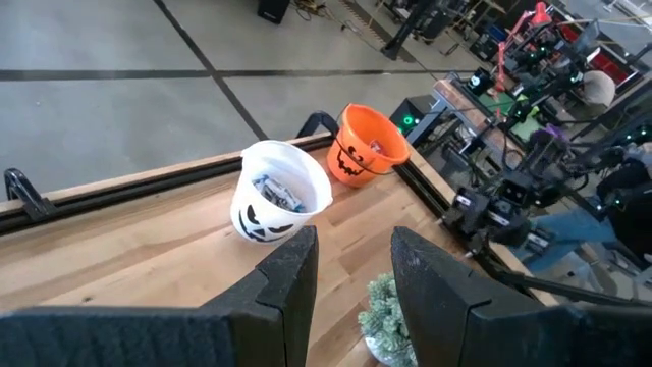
Along the approach vector, what's the offset from the TCP to the white bucket @ column 266, row 223? (Unit: mm) -> About 347 mm.
Sideways, where's the white bucket @ column 266, row 223 compared to the fingertips? (Unit: mm) -> Left: 103 mm.
